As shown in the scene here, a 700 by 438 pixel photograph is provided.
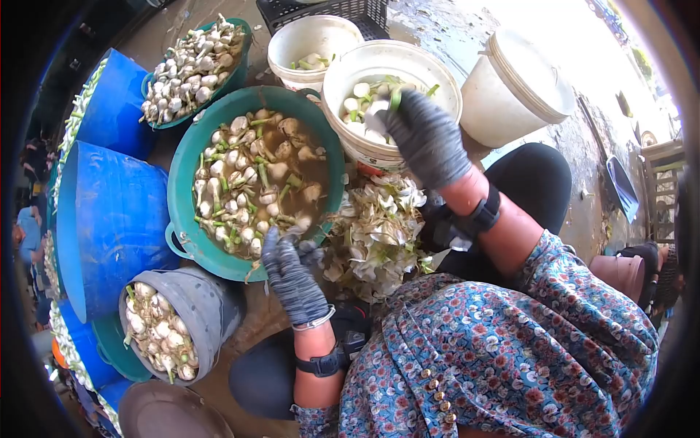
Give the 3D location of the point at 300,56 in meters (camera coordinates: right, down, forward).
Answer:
(-0.163, -0.530, 0.555)

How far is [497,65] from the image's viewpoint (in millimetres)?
354

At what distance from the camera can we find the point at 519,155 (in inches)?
11.43

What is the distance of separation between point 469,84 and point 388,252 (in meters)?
0.568

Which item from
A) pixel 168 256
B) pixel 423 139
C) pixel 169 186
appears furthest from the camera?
pixel 168 256

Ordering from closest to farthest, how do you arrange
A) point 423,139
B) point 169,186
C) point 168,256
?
point 423,139, point 169,186, point 168,256

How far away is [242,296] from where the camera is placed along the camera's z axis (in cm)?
65.9

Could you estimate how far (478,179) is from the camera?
0.802ft

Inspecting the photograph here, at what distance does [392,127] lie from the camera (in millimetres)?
244

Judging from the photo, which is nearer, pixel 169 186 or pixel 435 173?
pixel 435 173

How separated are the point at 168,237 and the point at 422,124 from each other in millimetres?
653

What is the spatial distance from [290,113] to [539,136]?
1.006m

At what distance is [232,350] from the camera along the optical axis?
2.266 ft

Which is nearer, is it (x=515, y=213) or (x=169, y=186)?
(x=515, y=213)

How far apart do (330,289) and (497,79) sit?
2.551 ft

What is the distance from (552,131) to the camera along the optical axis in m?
0.663

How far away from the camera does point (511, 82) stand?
0.349 m

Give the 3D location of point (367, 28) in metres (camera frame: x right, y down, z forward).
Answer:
(0.065, -0.801, 0.660)

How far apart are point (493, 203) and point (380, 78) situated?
47.9 centimetres

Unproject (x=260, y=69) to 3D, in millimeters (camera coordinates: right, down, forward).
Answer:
(-366, -616, 686)

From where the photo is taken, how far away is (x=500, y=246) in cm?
25.3

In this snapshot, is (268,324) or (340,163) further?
(268,324)

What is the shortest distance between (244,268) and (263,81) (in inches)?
26.33
